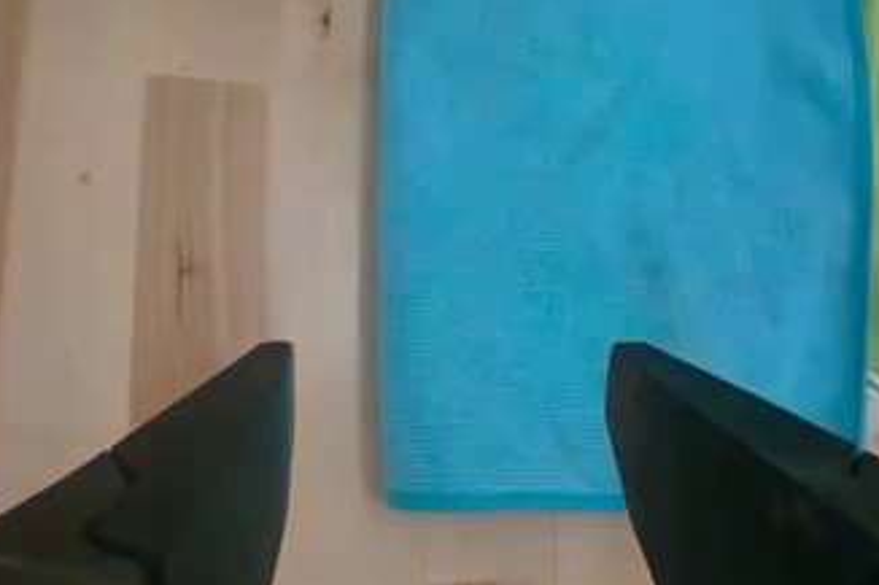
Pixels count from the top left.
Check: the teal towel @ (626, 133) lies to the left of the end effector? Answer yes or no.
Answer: no
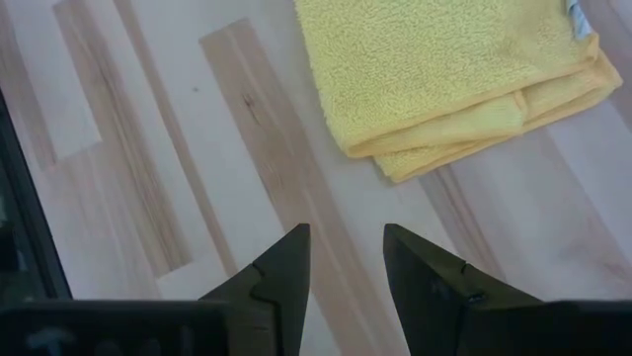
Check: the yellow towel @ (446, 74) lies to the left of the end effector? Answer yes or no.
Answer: no
